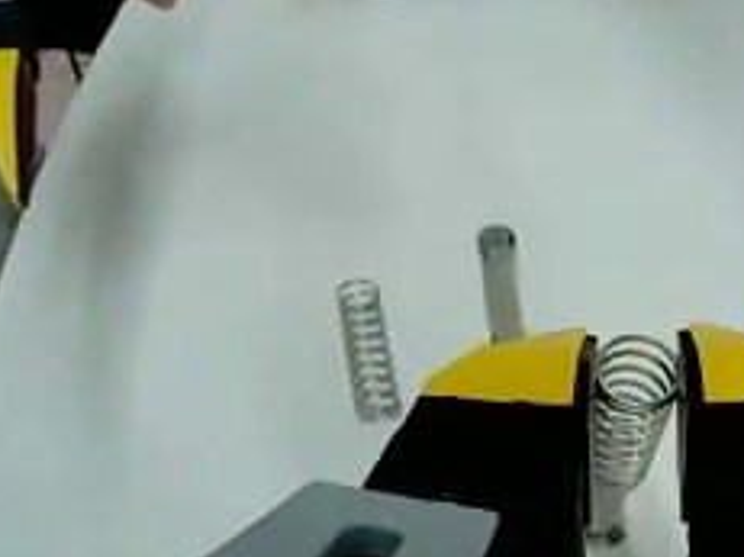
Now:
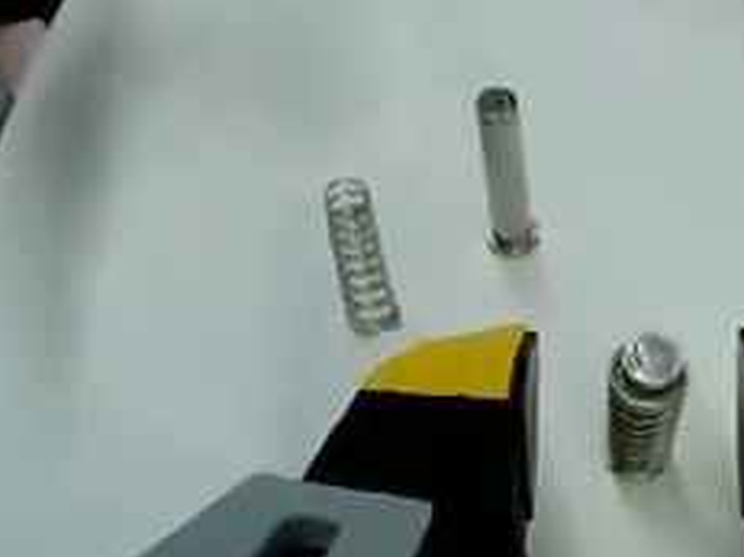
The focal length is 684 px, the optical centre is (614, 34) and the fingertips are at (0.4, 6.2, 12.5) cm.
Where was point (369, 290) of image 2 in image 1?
[375, 381]
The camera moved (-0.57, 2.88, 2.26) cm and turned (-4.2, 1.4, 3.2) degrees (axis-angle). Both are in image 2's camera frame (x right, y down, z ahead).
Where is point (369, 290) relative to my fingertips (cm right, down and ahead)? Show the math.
In image 1: (375, 381)
Lens distortion: too large to triangulate
Depth by eye ≈ 18.2 cm
Right of the camera ≈ -7.2 cm
Down from the camera ≈ 7.5 cm
From the fingertips = (right, down, depth) - fingertips = (-7.2, 7.5, 18.2) - (0.4, 6.2, 12.5) = (-7.6, 1.3, 5.7) cm
Between the fingers? no
